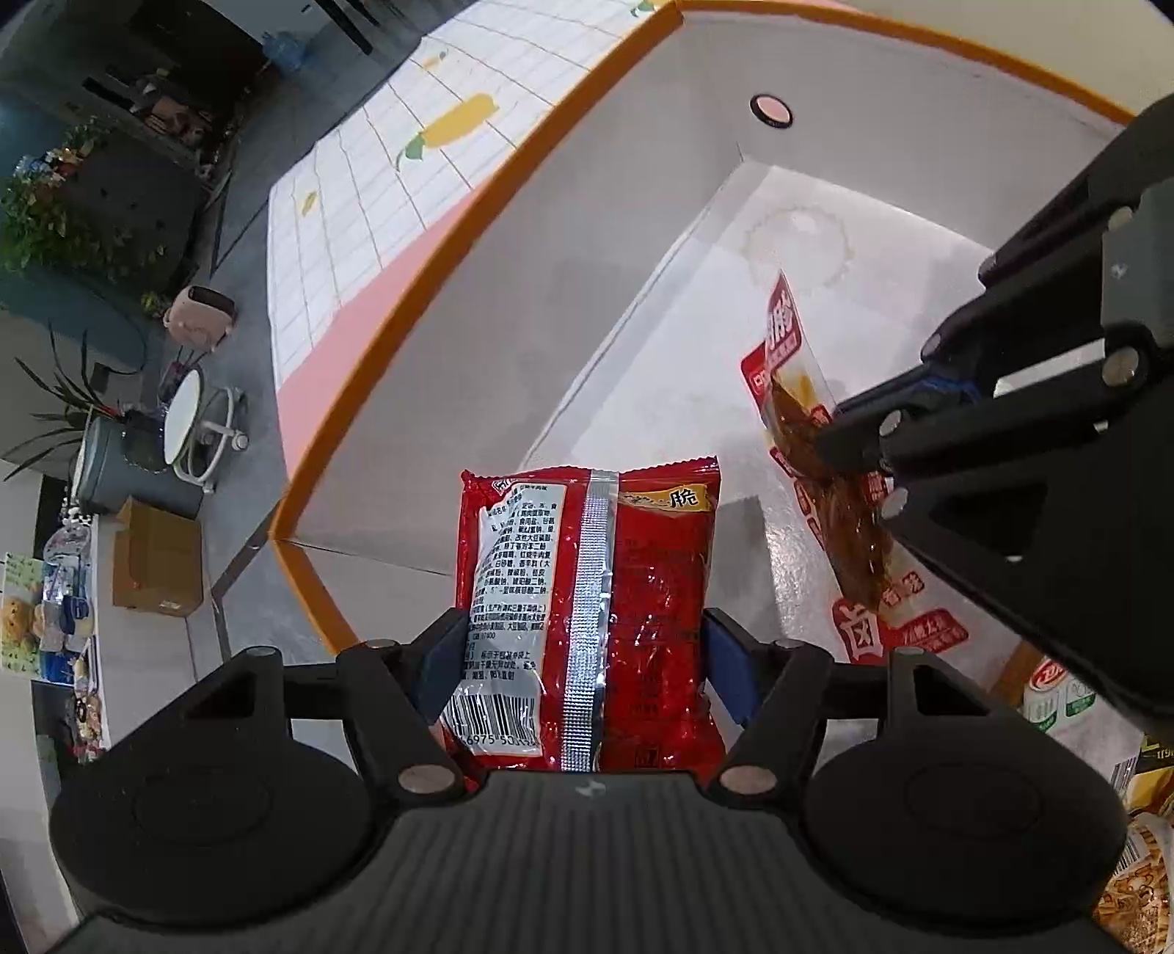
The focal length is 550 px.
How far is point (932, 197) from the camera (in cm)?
19.0
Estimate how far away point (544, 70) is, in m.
0.387
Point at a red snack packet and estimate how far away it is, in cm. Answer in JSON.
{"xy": [580, 571], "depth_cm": 13.7}
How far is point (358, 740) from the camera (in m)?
0.068
